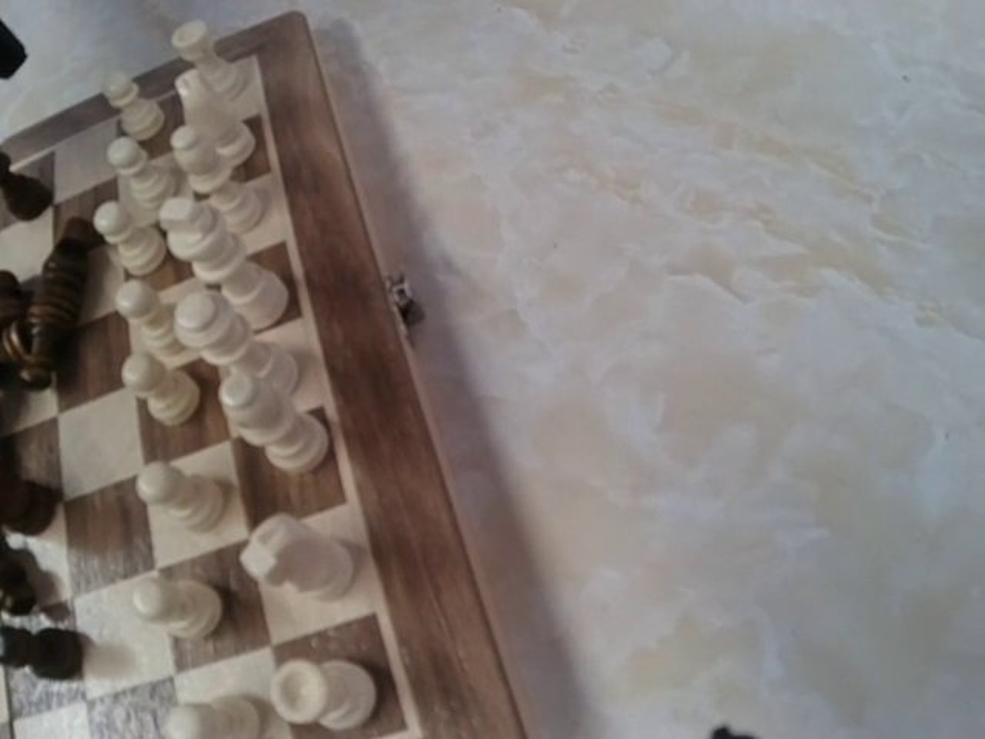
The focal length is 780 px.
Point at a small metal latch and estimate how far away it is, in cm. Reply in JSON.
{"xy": [405, 304], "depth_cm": 24.9}
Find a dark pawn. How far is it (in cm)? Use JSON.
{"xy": [53, 650], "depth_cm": 19.4}
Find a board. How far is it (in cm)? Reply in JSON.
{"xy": [411, 622], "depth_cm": 19.2}
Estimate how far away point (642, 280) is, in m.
0.25
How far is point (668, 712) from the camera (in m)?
0.20
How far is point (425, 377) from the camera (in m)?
0.25
